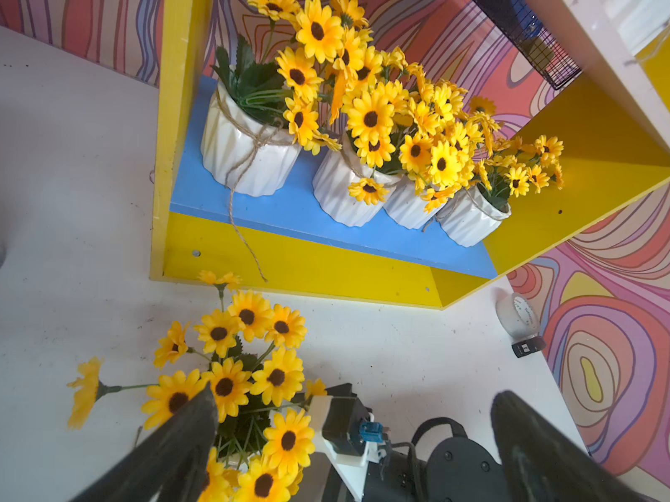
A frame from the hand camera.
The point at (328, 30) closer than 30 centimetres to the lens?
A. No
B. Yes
B.
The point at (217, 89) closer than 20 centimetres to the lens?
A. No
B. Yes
A.
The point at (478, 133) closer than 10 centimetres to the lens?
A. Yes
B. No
B.
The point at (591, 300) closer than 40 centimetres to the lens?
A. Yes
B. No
B.
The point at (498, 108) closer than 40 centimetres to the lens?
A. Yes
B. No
B.
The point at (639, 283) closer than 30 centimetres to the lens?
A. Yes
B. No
B.
